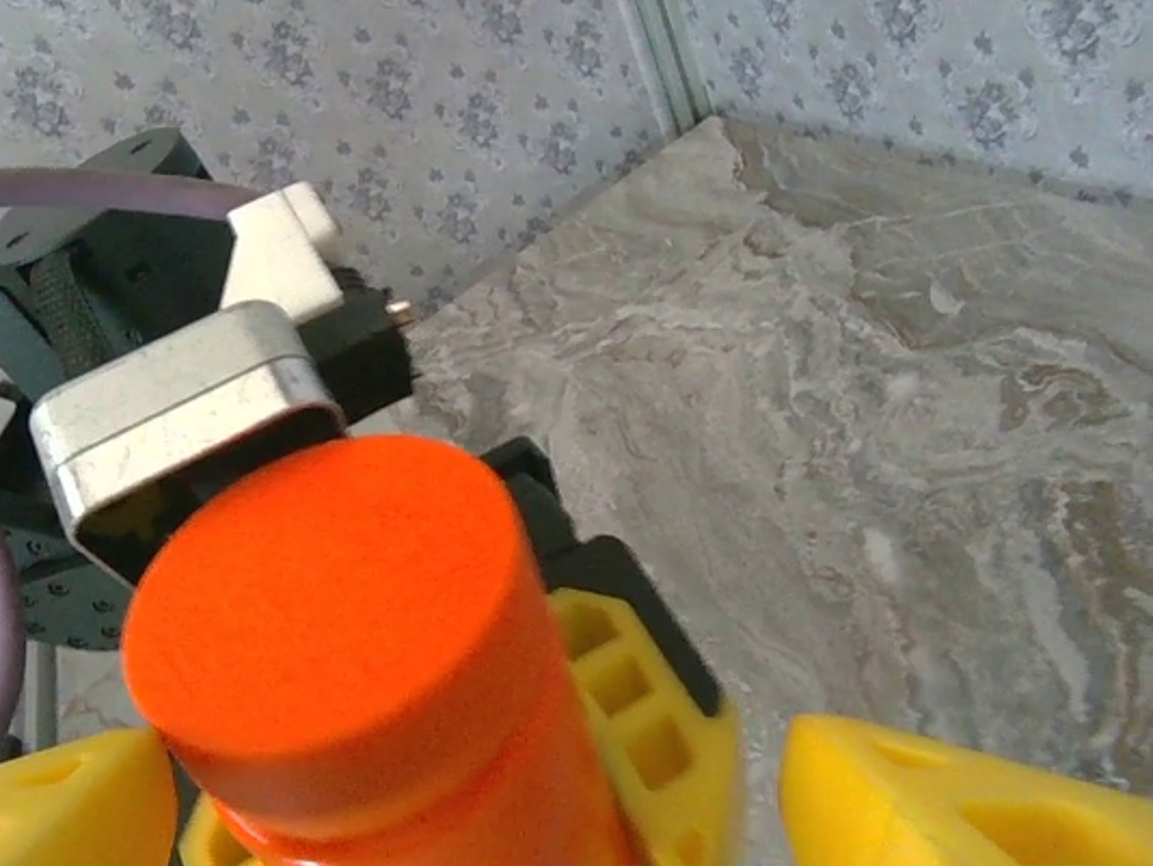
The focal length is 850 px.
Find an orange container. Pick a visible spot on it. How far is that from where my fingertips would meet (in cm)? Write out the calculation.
Where the fingertips would meet: pixel (476, 763), depth ≈ 9.3 cm
Orange container: pixel (346, 657), depth ≈ 8.6 cm
Forward = object depth − fingertip depth = 8.6 − 9.3 = -0.7 cm
Right of the fingertips ≈ -1.3 cm
Down from the fingertips ≈ -1.4 cm
Distance = √(forward² + right² + down²) = √((-0.7)² + (-1.3)² + (-1.4)²) = 2.0 cm
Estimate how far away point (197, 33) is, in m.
0.621
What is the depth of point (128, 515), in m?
0.117
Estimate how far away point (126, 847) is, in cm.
8.3
